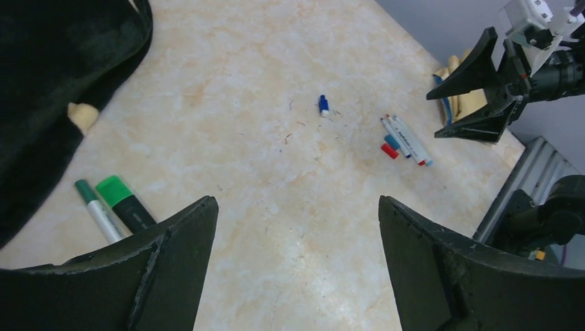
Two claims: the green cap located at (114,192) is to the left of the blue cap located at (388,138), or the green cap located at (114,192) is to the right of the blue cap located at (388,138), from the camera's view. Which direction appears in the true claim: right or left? left
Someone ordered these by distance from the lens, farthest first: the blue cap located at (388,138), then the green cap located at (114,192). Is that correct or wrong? correct
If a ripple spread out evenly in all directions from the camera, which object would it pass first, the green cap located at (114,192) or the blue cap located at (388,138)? the green cap
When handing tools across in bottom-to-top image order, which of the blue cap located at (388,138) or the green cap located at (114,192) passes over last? the blue cap
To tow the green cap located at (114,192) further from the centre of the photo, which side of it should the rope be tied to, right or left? left
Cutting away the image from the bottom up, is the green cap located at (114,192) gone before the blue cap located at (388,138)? yes
